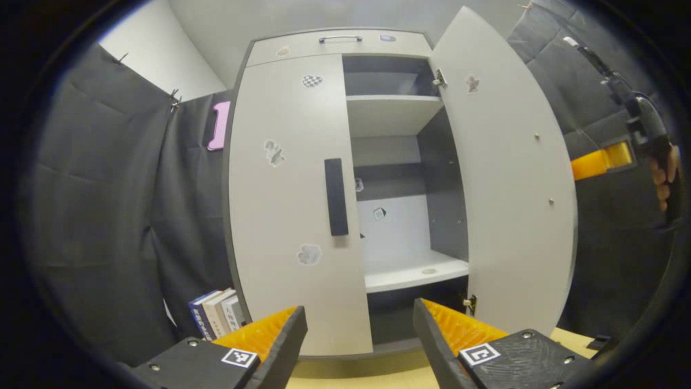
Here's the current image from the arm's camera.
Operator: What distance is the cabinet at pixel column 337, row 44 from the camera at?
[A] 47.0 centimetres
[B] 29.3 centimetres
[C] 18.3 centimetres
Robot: A
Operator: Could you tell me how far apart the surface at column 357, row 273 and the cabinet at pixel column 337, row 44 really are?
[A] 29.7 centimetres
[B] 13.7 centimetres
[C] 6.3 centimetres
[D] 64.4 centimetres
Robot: D
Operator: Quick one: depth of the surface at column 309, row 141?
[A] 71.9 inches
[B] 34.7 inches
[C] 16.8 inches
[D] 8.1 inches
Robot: C
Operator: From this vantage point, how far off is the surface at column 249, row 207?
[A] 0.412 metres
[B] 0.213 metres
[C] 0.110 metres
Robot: A
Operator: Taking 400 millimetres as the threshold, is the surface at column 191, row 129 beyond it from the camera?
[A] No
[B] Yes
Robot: B
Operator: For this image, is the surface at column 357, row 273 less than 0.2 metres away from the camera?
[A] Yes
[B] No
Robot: B
